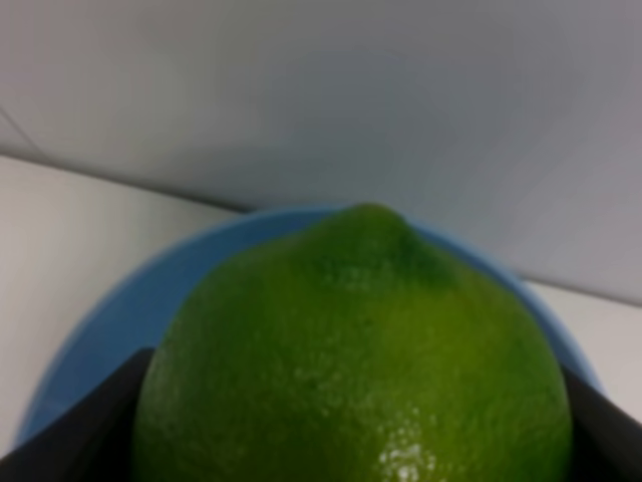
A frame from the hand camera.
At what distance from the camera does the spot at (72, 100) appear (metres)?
0.254
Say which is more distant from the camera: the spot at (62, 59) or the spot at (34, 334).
spot at (34, 334)
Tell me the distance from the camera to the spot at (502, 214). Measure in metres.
0.221
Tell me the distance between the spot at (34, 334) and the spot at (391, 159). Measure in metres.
0.191
